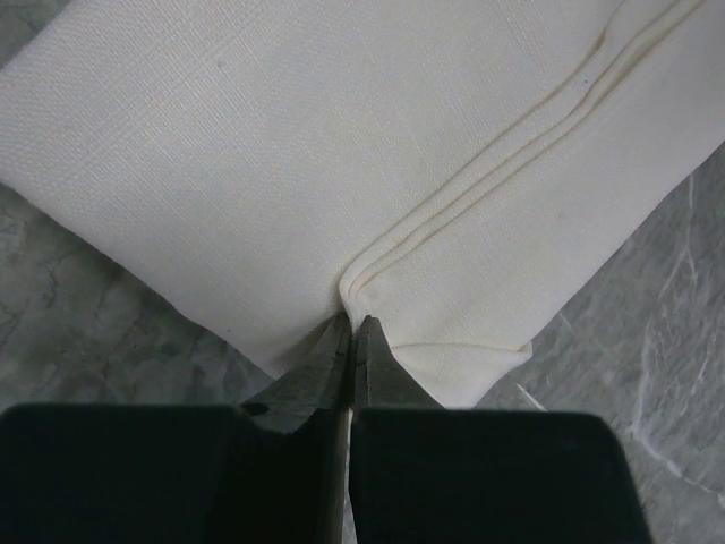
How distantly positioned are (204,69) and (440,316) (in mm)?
106

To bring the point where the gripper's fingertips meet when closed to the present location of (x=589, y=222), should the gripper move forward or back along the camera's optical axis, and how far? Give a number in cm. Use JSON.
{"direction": "forward", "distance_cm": 2.5}

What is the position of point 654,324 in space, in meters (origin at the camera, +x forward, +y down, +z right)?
(0.234, 0.029, 0.150)

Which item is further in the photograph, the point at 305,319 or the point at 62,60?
the point at 305,319

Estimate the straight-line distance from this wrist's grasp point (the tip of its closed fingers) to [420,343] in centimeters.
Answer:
2.8

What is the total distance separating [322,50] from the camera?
0.386ft

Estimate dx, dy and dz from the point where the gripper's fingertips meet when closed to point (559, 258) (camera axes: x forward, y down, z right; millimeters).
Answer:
(25, -23, 79)

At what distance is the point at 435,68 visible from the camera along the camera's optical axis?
0.13 meters

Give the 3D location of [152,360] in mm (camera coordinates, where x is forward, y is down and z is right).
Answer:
(133, 27, -66)

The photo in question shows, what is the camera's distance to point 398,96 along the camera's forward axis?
0.431 feet

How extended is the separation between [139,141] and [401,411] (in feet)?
0.33

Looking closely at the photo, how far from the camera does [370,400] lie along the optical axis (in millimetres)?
79

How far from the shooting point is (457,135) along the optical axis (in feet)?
0.47

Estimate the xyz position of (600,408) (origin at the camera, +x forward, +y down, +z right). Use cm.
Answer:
(24.1, 7.6, 12.6)

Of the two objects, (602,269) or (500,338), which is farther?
(602,269)

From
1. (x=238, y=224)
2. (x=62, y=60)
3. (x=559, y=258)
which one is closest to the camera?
(x=62, y=60)

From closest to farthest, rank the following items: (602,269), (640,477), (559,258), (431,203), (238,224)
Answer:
(238,224) → (431,203) → (559,258) → (602,269) → (640,477)

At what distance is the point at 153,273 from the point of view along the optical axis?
0.393ft

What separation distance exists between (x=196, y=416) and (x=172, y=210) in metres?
0.09

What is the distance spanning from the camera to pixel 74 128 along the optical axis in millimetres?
100

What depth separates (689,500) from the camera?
334mm

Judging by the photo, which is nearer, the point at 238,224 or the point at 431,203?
the point at 238,224

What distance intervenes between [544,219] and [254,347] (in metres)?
0.11

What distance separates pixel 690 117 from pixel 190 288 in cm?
20.0

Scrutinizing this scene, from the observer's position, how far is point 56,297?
117 mm

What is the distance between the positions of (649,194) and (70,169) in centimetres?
20.4

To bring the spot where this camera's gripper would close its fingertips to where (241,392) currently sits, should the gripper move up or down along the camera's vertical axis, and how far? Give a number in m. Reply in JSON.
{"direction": "down", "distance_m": 0.023}
